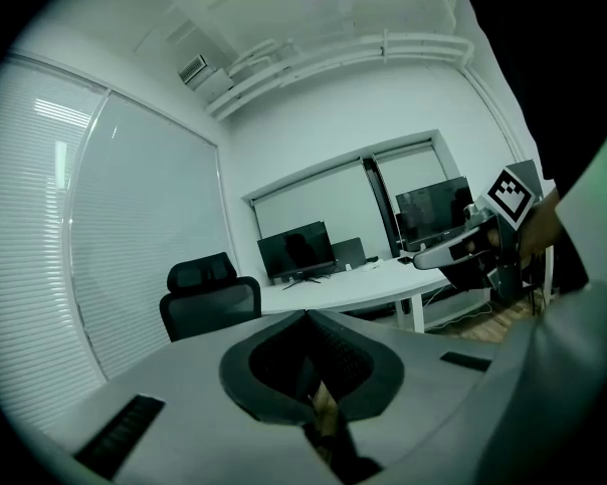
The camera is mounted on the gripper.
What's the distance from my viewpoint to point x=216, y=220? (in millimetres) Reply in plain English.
From the lens, point x=216, y=220 is about 1280 millimetres away.

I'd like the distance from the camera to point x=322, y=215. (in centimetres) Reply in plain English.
The range from the camera to point x=322, y=215 is 161.2 centimetres.

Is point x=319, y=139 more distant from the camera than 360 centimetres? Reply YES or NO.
NO

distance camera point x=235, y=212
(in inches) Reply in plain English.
Point x=235, y=212 lies at roughly 61.4 inches from the camera.

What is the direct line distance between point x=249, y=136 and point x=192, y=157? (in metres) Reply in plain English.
The segment joining point x=249, y=136 and point x=192, y=157 has a length of 0.916 metres.

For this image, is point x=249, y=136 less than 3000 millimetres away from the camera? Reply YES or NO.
YES

